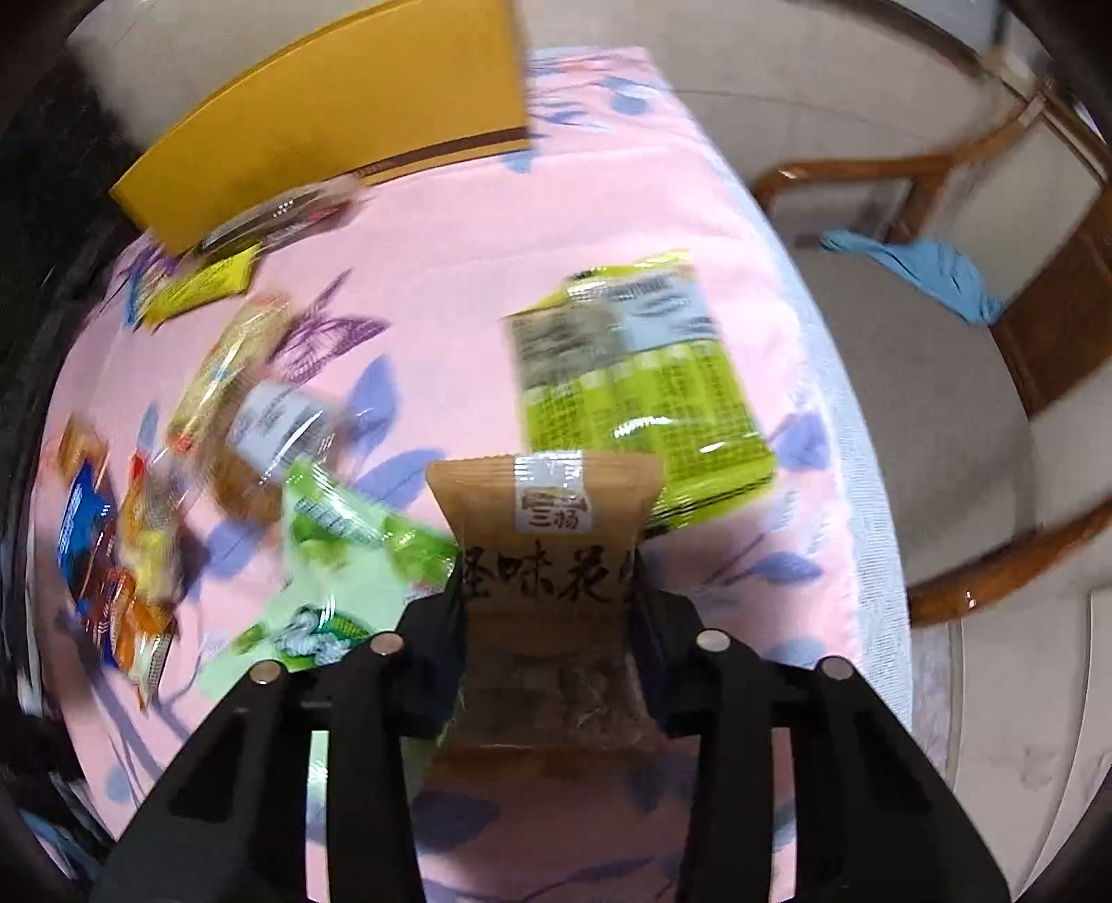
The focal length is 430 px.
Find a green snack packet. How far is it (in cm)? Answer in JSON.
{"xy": [623, 362], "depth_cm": 13.5}
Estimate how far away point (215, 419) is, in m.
0.152
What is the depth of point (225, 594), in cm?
14.3
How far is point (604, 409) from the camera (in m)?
0.131
